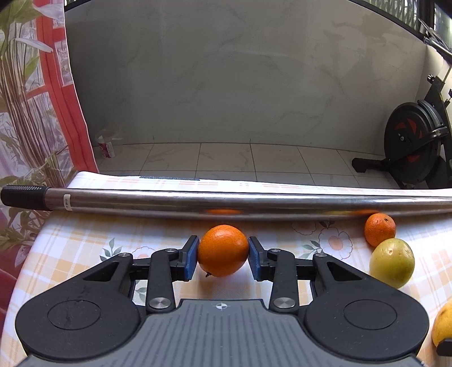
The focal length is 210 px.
In this photo, of the metal bar at 226,202 and the orange at 223,250, the one closer to the camera is the orange.
The orange at 223,250 is approximately 3 centimeters in width.
The segment joining the orange at 223,250 and the metal bar at 226,202 has a length of 7 centimeters.
